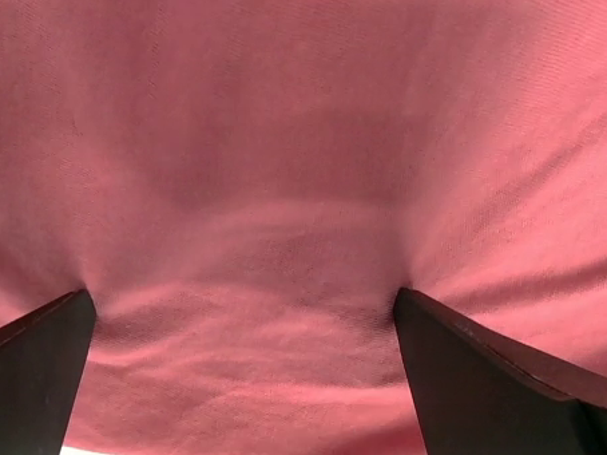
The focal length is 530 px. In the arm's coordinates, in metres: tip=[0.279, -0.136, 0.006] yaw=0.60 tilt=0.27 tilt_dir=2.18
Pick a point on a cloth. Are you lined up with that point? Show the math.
Cloth: at (238, 125)
Spot straight below the gripper: (241, 301)
Error right in the image ≈ 0.000 m
Error up in the image ≈ 0.057 m
Image right, in the arm's axes = (cos(yaw), sin(yaw)) = (cos(0.60), sin(0.60)) = (0.825, 0.565)
Image up, in the arm's axes = (-sin(yaw), cos(yaw)) = (-0.565, 0.825)
Move = error right · image right + error up · image up = 0.000 · (0.825, 0.565) + 0.057 · (-0.565, 0.825) = (-0.032, 0.047) m
New position = tip + move = (0.279, -0.136) + (-0.032, 0.047) = (0.247, -0.089) m
Distance to move = √((-0.032)² + 0.047²) = 0.057 m
Lined up (within 0.02 m)? 0.057 ≥ 0.02, so no
